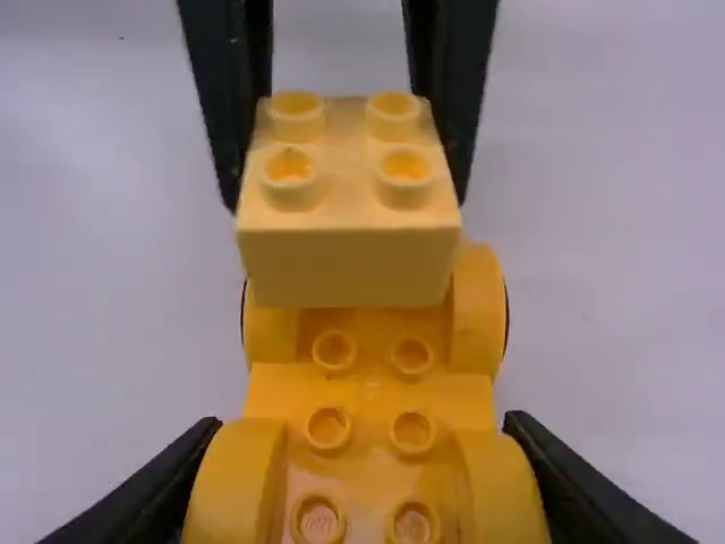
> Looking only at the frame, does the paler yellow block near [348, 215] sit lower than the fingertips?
no
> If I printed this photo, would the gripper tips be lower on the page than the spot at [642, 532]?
no
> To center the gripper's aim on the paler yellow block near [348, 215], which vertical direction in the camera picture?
up
